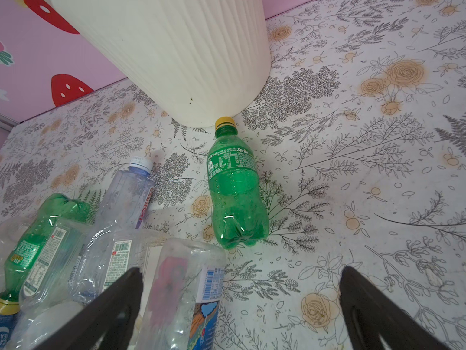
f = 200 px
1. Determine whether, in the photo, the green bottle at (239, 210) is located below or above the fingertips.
The green bottle at (239, 210) appears above the fingertips in the photo.
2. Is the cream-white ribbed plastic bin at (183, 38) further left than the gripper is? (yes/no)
Yes.
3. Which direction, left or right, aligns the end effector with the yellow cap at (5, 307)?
To bring the tool in line with the yellow cap at (5, 307), nudge it left.
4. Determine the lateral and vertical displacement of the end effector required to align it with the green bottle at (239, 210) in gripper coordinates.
The in-plane displacement from the gripper axis to the green bottle at (239, 210) amounts to 1 millimetre to the right and 44 millimetres down.
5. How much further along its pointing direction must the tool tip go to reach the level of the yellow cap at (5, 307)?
Moving straight along its axis, the tool tip reaches the level of the yellow cap at (5, 307) after 110 millimetres.
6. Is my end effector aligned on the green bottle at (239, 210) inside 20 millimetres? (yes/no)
No.
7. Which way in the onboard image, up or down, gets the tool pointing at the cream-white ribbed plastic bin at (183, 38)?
From the wrist cam's viewpoint, getting the tool on the cream-white ribbed plastic bin at (183, 38) means going up.
